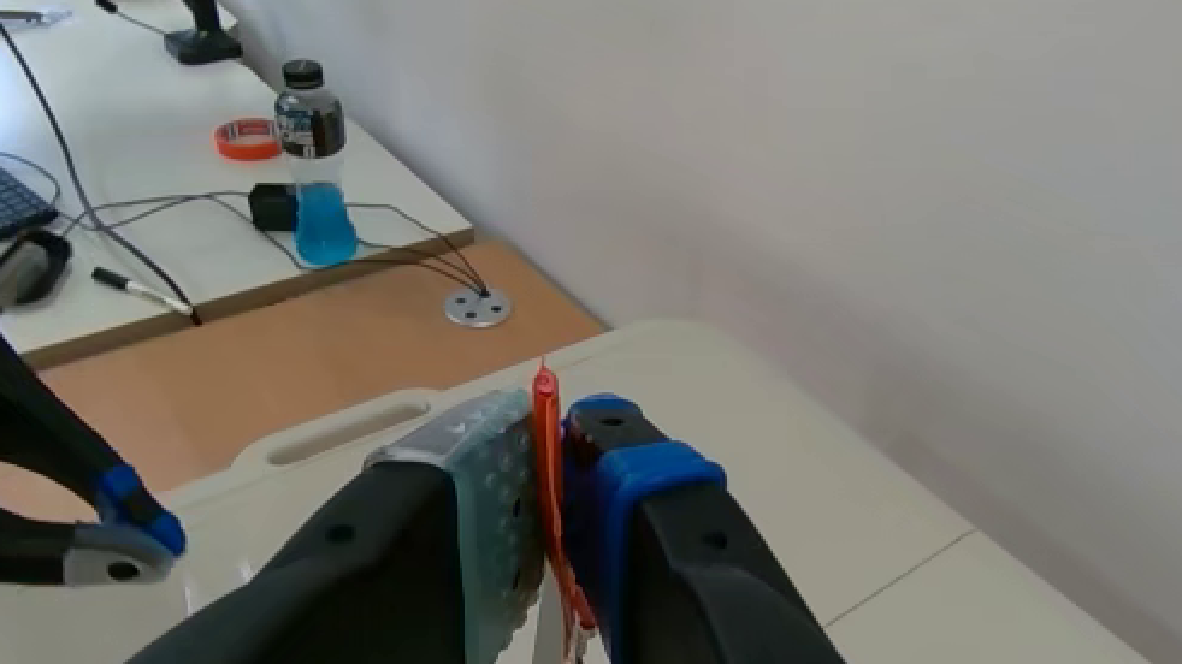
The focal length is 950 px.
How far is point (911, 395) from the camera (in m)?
0.746
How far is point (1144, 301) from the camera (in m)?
0.569
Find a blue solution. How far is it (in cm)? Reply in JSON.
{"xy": [326, 234], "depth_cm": 108.4}
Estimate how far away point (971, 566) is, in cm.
54.0
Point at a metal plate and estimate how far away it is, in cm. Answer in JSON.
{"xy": [475, 311], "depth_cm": 106.2}
